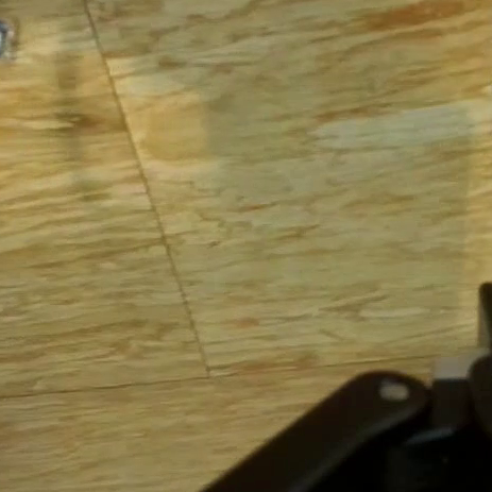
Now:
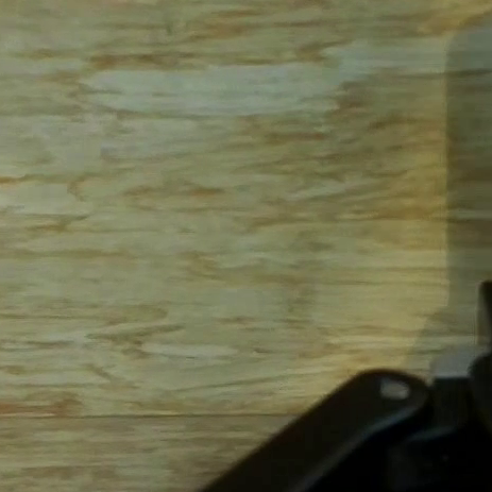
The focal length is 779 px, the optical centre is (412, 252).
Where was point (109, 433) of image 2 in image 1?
[340, 376]
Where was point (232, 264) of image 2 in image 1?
[423, 247]
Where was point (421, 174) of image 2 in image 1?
out of view
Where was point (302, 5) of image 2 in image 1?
[466, 59]
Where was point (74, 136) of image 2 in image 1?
[307, 170]
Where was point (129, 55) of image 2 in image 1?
[343, 110]
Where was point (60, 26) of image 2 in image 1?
[293, 95]
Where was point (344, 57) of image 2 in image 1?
out of view
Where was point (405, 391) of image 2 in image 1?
on the gripper
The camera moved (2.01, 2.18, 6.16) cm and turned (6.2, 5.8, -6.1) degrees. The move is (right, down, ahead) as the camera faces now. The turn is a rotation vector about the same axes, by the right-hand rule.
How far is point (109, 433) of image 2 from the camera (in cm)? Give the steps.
Match in image 1: (340, 376)
Lens distortion: small
Corrected for the turn = (340, 376) rotated by (-6.2, -5.8, 6.1) degrees = (239, 454)
Disparity in x = 239 − 109 = 130 px
Pixels from centre = 239 − 412 = -173 px
Depth = (focal length × move right − pixels from centre × move ahead) / disparity = (779 × 2.01 − (-173) × 6.16) / 130 = (1565.79 − (-1065.68)) / 130 = 2631.47 / 130 = 20.2 cm
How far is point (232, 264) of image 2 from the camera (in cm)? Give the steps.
Match in image 1: (423, 247)
Lens distortion: small
Corrected for the turn = (423, 247) rotated by (-6.2, -5.8, 6.1) degrees = (340, 329)
Disparity in x = 340 − 232 = 108 px
Pixels from centre = 340 − 412 = -72 px
Depth = (focal length × move right − pixels from centre × move ahead) / disparity = (779 × 2.01 − (-72) × 6.16) / 108 = (1565.79 − (-443.52)) / 108 = 2009.31 / 108 = 18.6 cm
